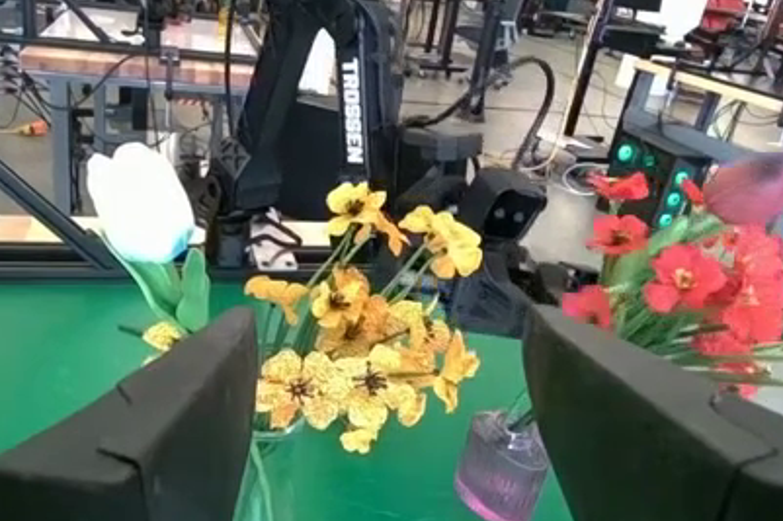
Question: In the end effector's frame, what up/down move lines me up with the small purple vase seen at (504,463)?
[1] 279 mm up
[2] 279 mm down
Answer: [2] 279 mm down

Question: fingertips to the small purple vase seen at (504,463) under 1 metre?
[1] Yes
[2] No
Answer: [1] Yes

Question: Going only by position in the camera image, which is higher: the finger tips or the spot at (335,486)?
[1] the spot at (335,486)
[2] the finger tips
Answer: [2] the finger tips

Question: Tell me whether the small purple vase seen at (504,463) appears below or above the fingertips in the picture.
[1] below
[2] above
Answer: [1] below

